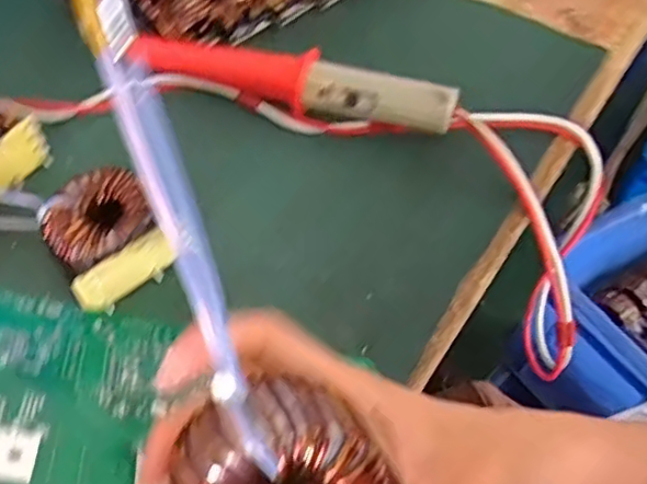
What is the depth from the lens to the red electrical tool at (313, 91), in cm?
46.5
